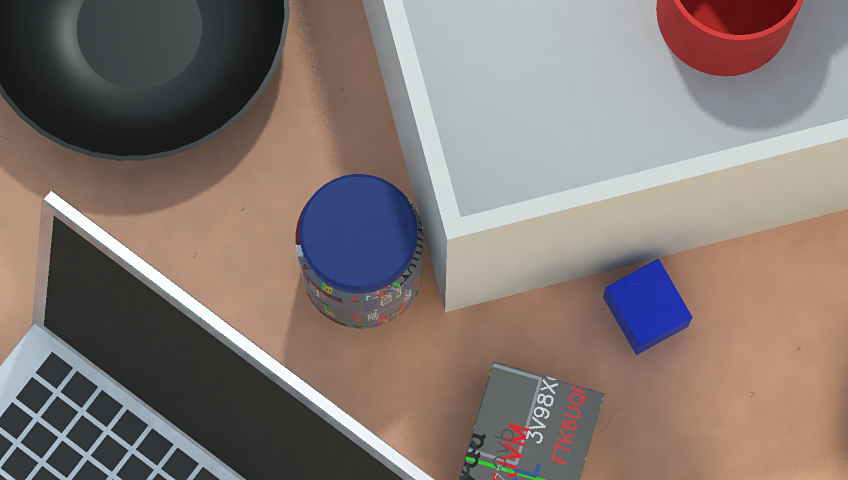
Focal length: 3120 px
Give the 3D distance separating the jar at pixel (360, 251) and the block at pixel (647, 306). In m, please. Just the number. 0.19
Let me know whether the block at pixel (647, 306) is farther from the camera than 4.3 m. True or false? False.
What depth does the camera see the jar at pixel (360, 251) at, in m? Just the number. 1.76
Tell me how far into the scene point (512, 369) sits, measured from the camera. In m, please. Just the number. 1.84
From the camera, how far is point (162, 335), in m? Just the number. 1.73
